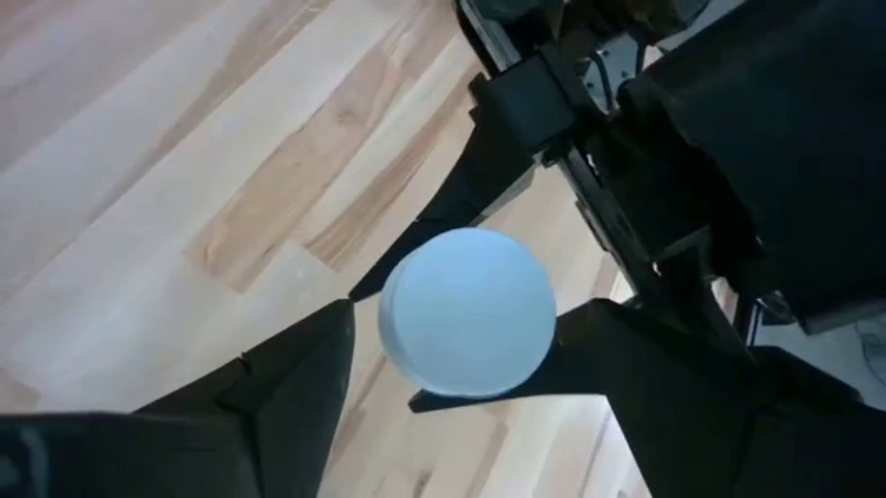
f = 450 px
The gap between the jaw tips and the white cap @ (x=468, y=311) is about 1.5 cm.
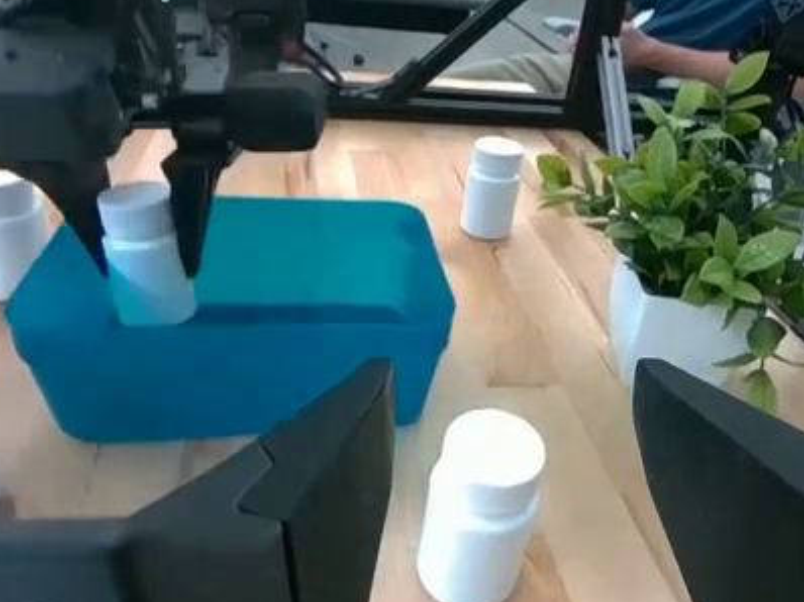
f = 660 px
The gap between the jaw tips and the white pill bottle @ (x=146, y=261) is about 25.3 cm.
